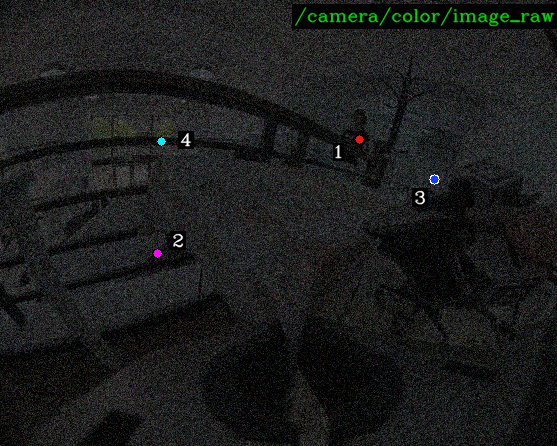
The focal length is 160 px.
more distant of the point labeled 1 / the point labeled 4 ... The point labeled 1.
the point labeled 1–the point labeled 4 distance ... 87 in.
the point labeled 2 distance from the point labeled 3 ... 279 in.
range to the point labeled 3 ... 157 in.
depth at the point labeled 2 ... 72 in.
